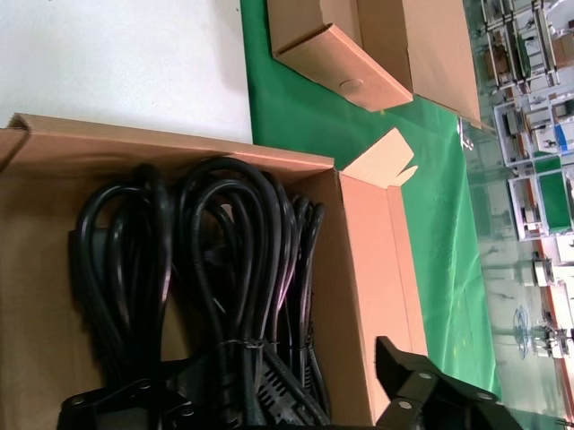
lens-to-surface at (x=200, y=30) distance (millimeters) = 232
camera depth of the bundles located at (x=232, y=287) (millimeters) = 169
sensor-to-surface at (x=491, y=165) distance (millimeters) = 4447
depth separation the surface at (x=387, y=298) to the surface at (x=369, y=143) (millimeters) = 64
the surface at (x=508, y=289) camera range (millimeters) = 4102
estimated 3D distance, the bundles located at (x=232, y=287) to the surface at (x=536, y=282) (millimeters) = 6380
